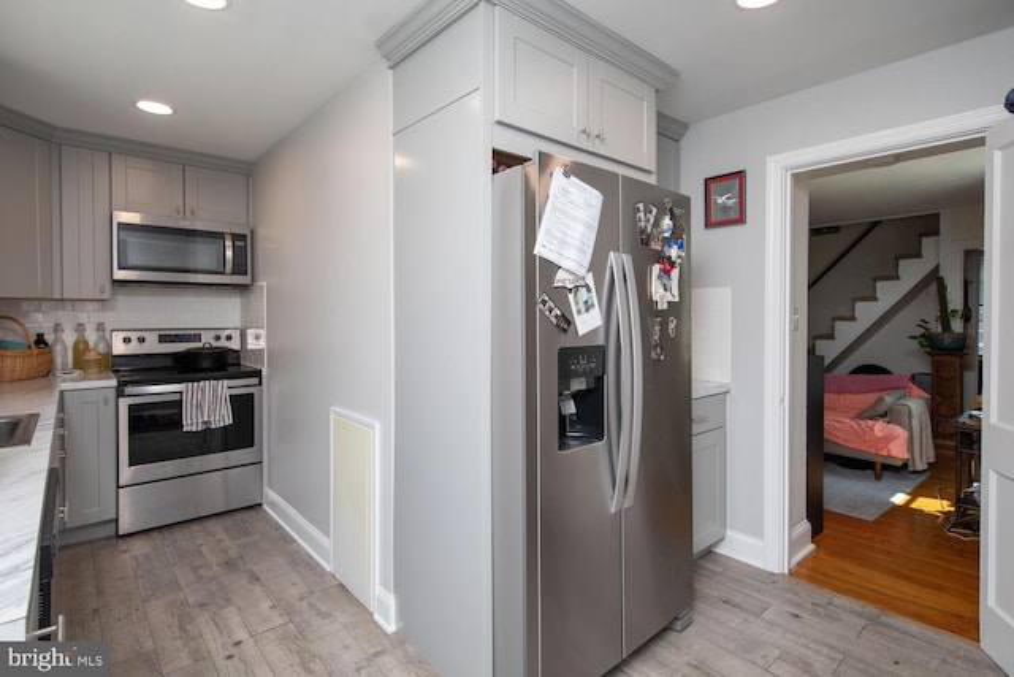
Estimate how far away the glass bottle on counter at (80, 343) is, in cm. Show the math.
Endpoints: (80, 322), (80, 369)
True size ≈ 29.8 cm
Apparent size = 369 − 322 = 47 px
Focal length ≈ 530 px
Depth = focal length × true size ÷ apparent size = 530 × 29.8 ÷ 47 = 336.0 cm
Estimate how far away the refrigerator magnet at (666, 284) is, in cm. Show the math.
Endpoints: (659, 263), (659, 310)
True size ≈ 17.7 cm
Apparent size = 310 − 263 = 47 px
Depth = focal length × true size ÷ apparent size = 530 × 17.7 ÷ 47 = 199.6 cm
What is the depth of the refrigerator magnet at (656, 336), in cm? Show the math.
Endpoints: (655, 317), (657, 361)
True size ≈ 16.6 cm
Apparent size = √((657 − 655)² + (361 − 317)²) = 44 px
Depth = focal length × true size ÷ apparent size = 530 × 16.6 ÷ 44 = 200.0 cm
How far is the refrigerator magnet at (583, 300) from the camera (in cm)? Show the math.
Endpoints: (585, 276), (597, 329)
True size ≈ 17.7 cm
Apparent size = √((597 − 585)² + (329 − 276)²) = 54 px
Depth = focal length × true size ÷ apparent size = 530 × 17.7 ÷ 54 = 173.7 cm
